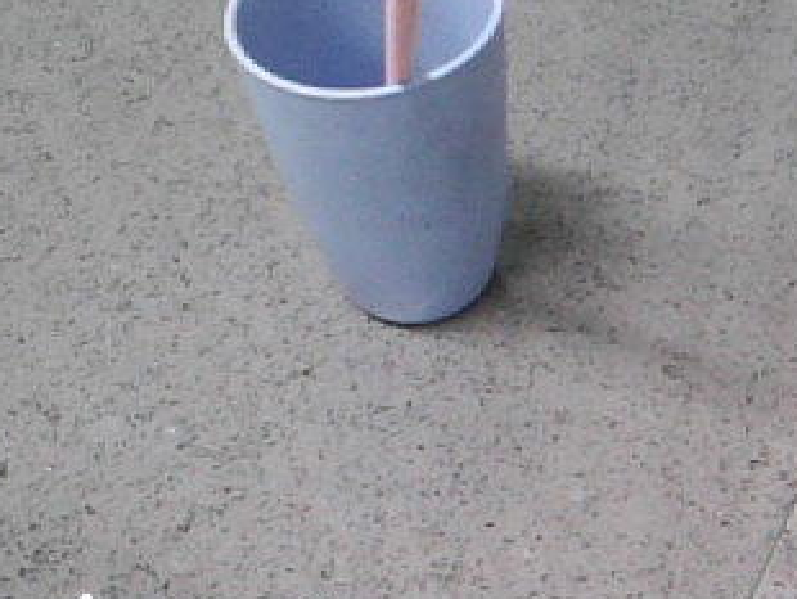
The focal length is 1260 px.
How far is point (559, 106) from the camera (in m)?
0.49
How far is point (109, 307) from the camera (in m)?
0.44
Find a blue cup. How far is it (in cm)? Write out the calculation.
Position in the image: (394, 168)
Opposite edges: (265, 128), (504, 123)
Span in pixels = √((504 - 265)² + (128 - 123)²) = 239 px
Actual span ≈ 6.8 cm
Distance = focal length · actual span / span in pixels = 1260 · 6.8 / 239 = 35.8 cm
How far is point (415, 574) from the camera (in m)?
0.38
